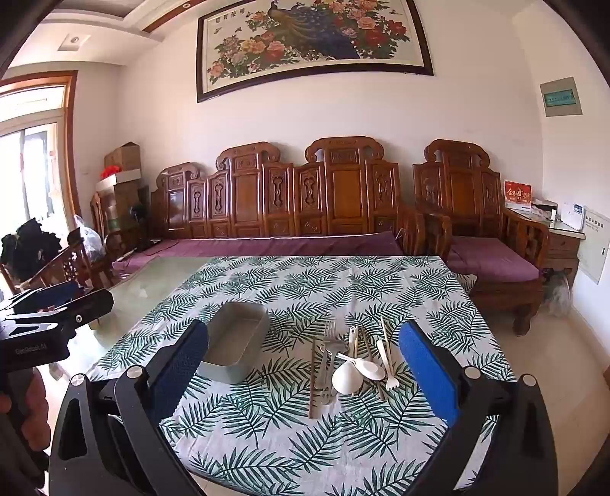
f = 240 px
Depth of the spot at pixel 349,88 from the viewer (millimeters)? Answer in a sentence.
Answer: From where the picture was taken, the spot at pixel 349,88 is about 1286 millimeters away.
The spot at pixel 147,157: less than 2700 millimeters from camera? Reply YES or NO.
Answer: YES
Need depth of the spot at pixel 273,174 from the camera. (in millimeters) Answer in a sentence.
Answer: The range from the camera to the spot at pixel 273,174 is 1568 millimeters.
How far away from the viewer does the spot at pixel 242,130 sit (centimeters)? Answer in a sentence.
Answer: The spot at pixel 242,130 has a depth from the camera of 154.8 centimeters.
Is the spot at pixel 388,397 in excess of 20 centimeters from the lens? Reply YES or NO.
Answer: YES
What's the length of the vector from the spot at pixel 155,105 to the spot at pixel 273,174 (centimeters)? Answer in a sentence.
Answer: Going straight from the spot at pixel 155,105 to the spot at pixel 273,174 covers 150.7 centimeters.
